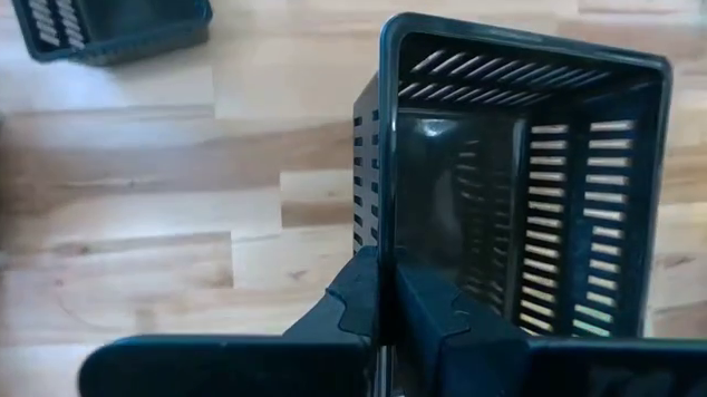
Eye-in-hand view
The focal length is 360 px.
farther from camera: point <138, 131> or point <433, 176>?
point <138, 131>
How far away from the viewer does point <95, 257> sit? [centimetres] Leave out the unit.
27.3
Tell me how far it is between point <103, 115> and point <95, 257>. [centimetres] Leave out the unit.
10.9
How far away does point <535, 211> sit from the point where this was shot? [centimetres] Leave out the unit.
20.0
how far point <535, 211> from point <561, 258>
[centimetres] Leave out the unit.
2.9
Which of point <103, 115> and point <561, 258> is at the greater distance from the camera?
point <103, 115>
